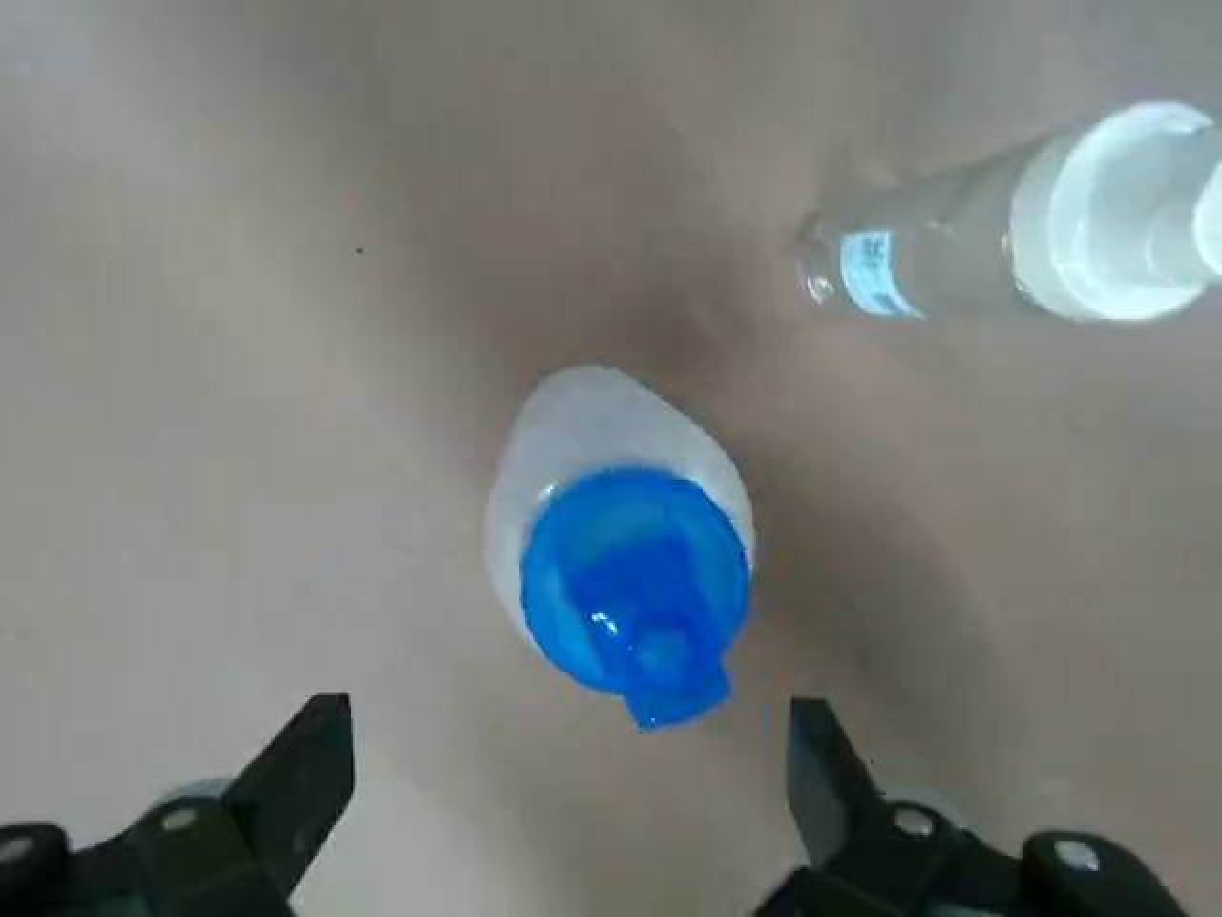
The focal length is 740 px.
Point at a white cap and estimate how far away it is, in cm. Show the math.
Pixel: (1117, 201)
Endpoints: (1116, 115), (1116, 319)
Apparent size = 319 − 115 = 204 px
Physical size ≈ 5.6 cm
Distance from the camera = focal length × physical size / apparent size = 740 × 5.6 / 204 = 20.3 cm
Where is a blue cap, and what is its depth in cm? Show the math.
Pixel: (634, 562)
Endpoints: (541, 514), (724, 646)
Apparent size = √((724 − 541)² + (646 − 514)²) = 226 px
Physical size ≈ 5.9 cm
Distance from the camera = focal length × physical size / apparent size = 740 × 5.9 / 226 = 19.3 cm
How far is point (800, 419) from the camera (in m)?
0.444
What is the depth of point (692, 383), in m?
0.433
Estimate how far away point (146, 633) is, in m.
0.434
